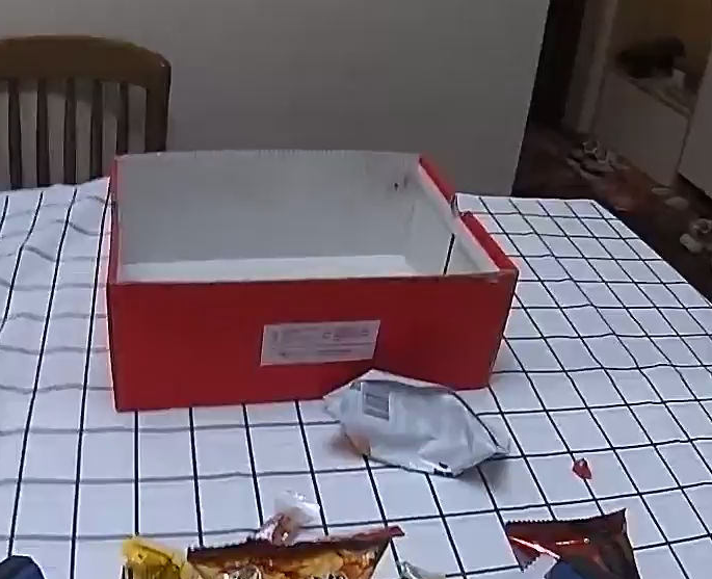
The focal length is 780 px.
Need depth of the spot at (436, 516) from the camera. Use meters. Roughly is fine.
0.48
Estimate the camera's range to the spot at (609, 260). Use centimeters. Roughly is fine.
82
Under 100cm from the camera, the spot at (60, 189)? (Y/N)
Y
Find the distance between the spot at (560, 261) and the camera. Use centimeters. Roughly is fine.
80
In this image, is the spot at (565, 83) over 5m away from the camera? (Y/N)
N
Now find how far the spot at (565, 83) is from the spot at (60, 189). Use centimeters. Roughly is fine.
305
